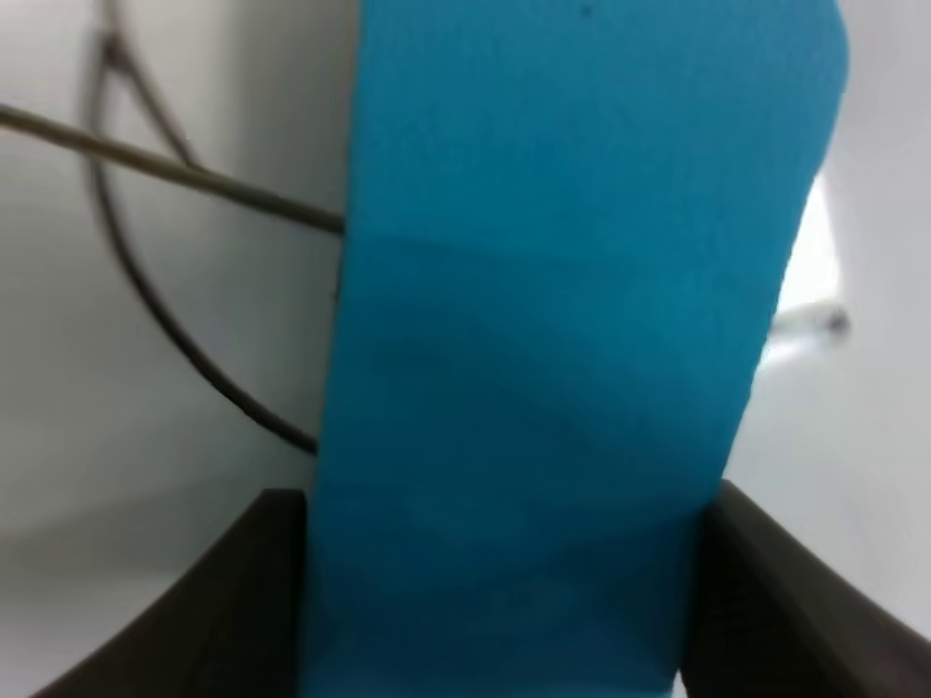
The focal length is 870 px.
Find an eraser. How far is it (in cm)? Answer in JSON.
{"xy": [568, 335], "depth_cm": 10.4}
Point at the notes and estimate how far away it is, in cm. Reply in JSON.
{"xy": [538, 349], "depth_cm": 10.4}
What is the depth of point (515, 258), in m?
0.101
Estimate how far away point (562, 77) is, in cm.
9.4
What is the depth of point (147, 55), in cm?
11.0
